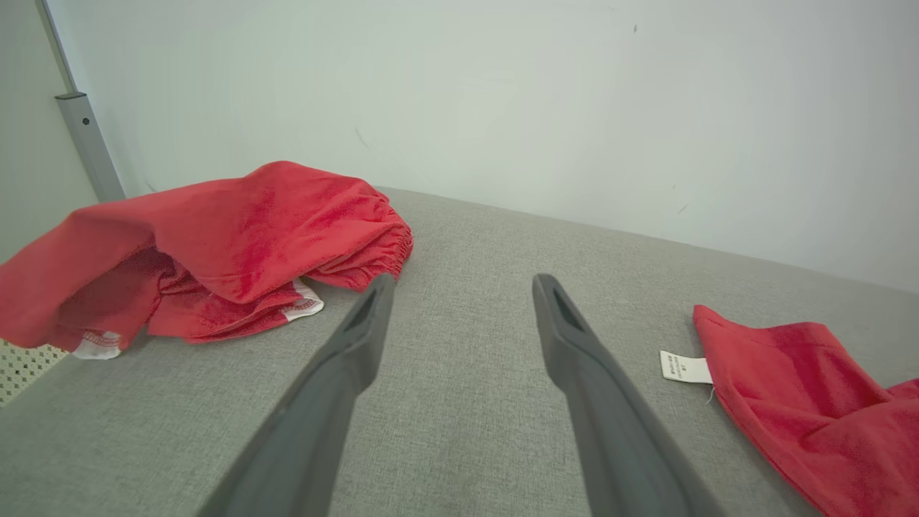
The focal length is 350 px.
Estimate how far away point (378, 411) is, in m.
0.201
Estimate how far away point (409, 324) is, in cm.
25.2
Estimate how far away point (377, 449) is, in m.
0.185
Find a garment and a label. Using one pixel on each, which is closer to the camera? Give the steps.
Garment: at (183, 259), depth ≈ 20.7 cm
Label: at (684, 368), depth ≈ 24.5 cm
Comparison: 20.7 < 24.5
Closer to the camera: garment
